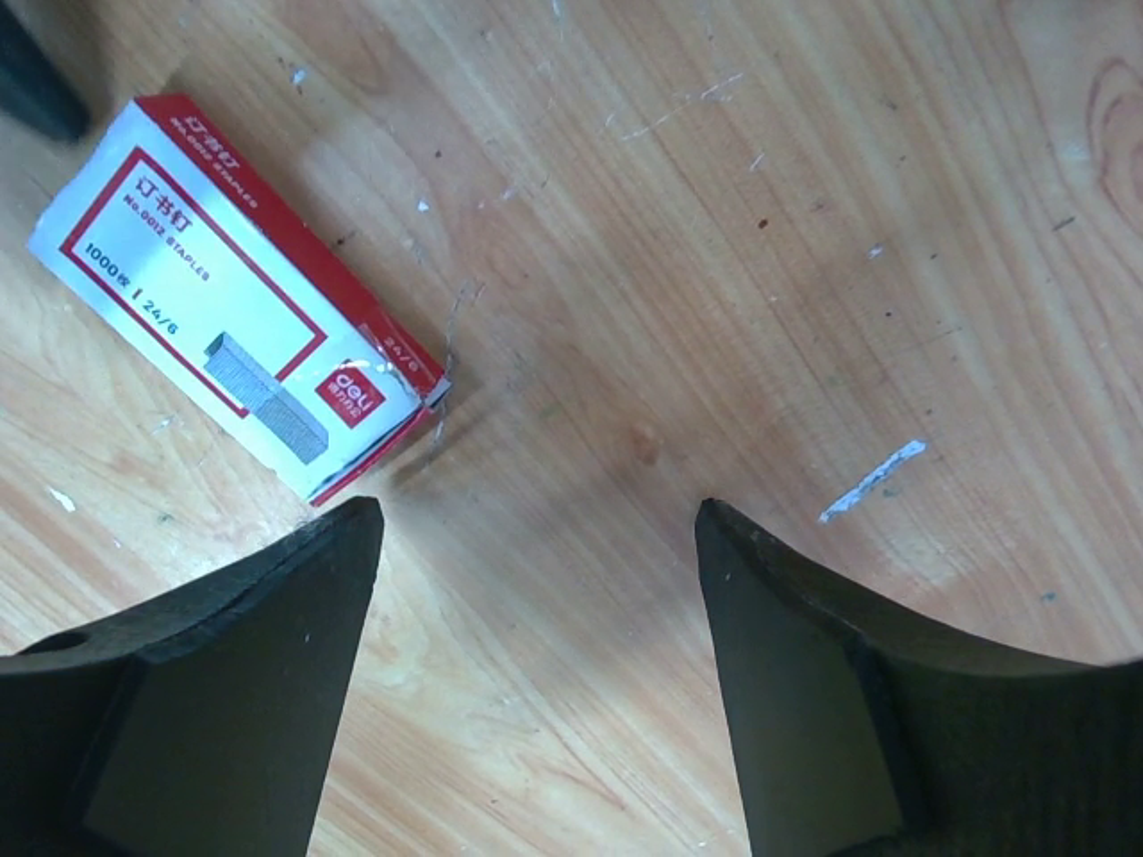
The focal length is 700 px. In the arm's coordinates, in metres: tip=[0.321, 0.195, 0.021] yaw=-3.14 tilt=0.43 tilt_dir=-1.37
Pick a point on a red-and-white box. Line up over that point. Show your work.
Red-and-white box: pixel (168, 232)
Going straight down, the gripper lands at: (539, 501)
Error right in the picture ≈ -0.062 m
Error up in the picture ≈ 0.060 m
Picture right, in the arm's axes = (cos(yaw), sin(yaw)) = (cos(-3.14), sin(-3.14)) = (-1.000, -0.002)
Picture up, in the arm's axes = (-sin(yaw), cos(yaw)) = (0.002, -1.000)
Move = error right · picture right + error up · picture up = -0.062 · (-1.000, -0.002) + 0.060 · (0.002, -1.000) = (0.062, -0.060) m
Target = tip + move = (0.321, 0.195) + (0.062, -0.060) = (0.383, 0.135) m
Length of the move = √(0.062² + (-0.060)²) = 0.086 m
Lined up before moving (within 0.02 m)? 0.086 ≥ 0.02, so no
